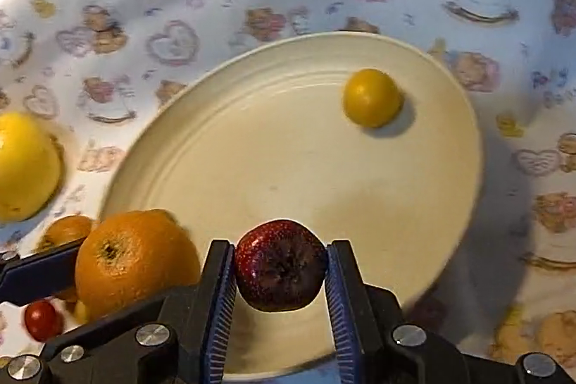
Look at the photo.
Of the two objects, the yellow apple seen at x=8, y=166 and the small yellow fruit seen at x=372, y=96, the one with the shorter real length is the small yellow fruit.
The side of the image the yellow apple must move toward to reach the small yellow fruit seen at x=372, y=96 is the right.
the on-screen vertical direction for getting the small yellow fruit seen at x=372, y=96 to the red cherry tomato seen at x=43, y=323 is down
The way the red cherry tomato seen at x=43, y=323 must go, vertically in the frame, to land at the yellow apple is up.
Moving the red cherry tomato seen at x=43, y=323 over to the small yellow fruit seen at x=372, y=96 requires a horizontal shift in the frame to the right.
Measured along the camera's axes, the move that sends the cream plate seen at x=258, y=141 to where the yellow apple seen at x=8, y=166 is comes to 18.3 cm to the left, 1.8 cm down and 2.3 cm forward.
